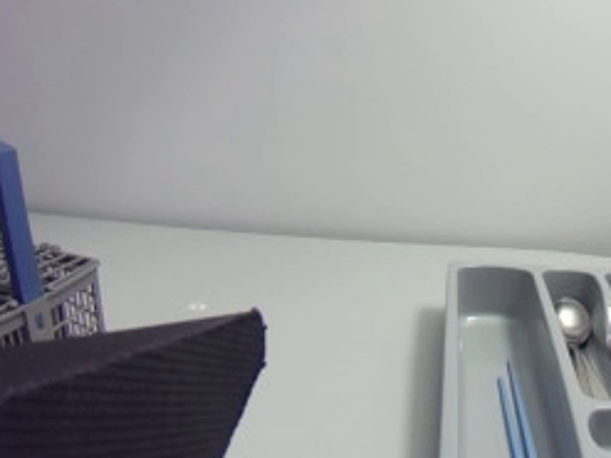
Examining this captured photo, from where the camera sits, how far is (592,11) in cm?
65.9

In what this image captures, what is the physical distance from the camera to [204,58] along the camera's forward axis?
798 mm

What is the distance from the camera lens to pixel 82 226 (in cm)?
87.0

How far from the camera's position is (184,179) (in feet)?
2.825

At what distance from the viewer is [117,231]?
84.6 cm

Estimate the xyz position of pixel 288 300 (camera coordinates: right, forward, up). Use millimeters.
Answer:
(-20, 614, -78)

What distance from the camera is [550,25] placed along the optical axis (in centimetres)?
67.9

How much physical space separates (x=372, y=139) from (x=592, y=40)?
343 mm

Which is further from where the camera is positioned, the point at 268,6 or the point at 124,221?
the point at 124,221

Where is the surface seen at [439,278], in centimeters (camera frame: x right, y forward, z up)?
(16.0, 66.6, -6.1)

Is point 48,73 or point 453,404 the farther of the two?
point 48,73

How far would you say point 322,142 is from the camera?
0.796m

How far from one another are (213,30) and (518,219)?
523mm

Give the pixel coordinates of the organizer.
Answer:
(466,412)

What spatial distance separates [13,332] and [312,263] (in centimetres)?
46.3

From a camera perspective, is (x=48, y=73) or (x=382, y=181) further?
(x=48, y=73)

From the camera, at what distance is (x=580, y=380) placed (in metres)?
0.414

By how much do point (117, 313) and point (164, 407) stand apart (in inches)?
21.08
